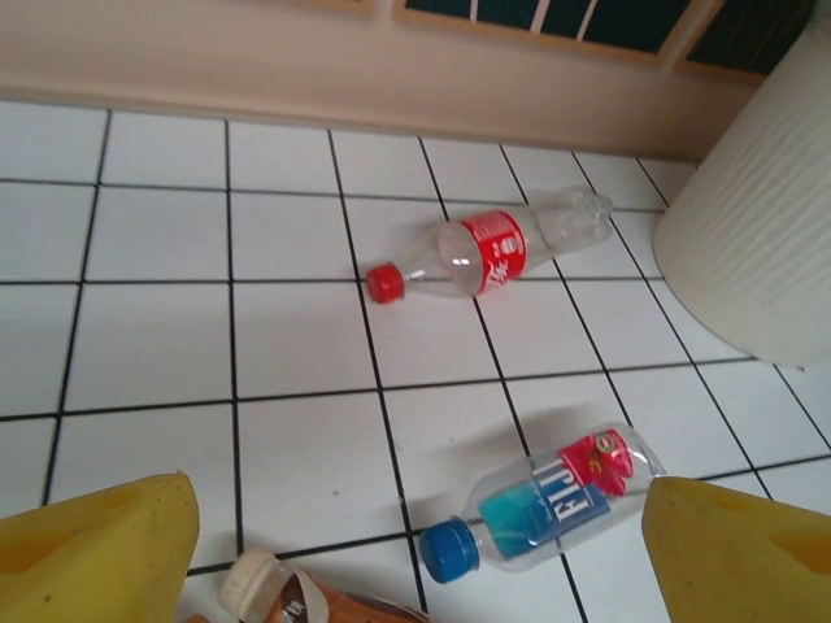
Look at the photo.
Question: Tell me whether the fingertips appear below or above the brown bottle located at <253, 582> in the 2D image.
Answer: The fingertips appear above the brown bottle located at <253, 582> in the 2D image.

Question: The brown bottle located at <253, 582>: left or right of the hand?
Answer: Confirmed: left.

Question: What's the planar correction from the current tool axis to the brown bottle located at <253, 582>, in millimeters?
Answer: Shift 82 millimeters to the left and 161 millimeters down.

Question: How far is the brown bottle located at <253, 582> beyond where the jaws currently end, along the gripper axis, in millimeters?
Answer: 100 millimeters in the pointing direction.

